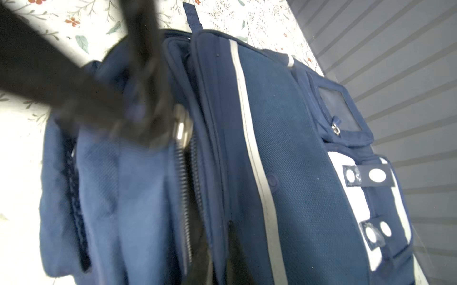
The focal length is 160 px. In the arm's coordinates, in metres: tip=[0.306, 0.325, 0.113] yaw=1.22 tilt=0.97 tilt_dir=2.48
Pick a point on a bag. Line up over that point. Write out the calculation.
Bag: pixel (267, 200)
Where the gripper would land: (218, 229)
Offset right in the image ≈ 0.037 m
Offset up in the image ≈ 0.016 m
Image right, in the arm's axes = (cos(yaw), sin(yaw)) = (cos(1.22), sin(1.22)) = (0.344, 0.939)
Image up, in the arm's axes = (-sin(yaw), cos(yaw)) = (-0.939, 0.344)
Move = offset right × image right + offset up × image up = 0.037 × (0.344, 0.939) + 0.016 × (-0.939, 0.344) = (-0.002, 0.040) m
Goal = tip + move = (0.306, 0.325) + (-0.002, 0.040) = (0.304, 0.365) m
Length of the move = √((-0.002)² + 0.040²) = 0.040 m
Lined up already (within 0.02 m)? 0.040 ≥ 0.02, so no
